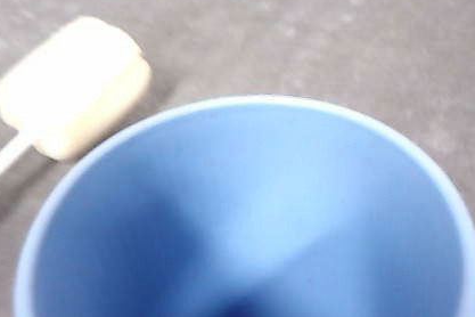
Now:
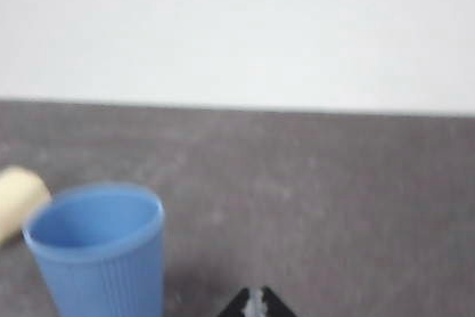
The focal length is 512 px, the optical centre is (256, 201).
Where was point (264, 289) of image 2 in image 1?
on the gripper
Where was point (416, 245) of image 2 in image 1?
out of view
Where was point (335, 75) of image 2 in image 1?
out of view
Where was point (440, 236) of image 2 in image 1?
out of view
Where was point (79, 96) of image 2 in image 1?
out of view
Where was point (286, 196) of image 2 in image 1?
out of view
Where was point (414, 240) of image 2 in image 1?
out of view
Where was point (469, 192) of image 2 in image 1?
out of view
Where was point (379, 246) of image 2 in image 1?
out of view
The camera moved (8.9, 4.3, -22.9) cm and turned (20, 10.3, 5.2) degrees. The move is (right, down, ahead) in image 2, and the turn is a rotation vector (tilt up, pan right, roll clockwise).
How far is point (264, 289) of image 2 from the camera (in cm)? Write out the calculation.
In image 1: it moves with the camera, so can't triangulate
Estimated depth ≈ 13.5 cm
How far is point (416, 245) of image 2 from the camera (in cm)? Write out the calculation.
In image 1: out of view, so can't triangulate
Estimated depth ≈ 45.9 cm
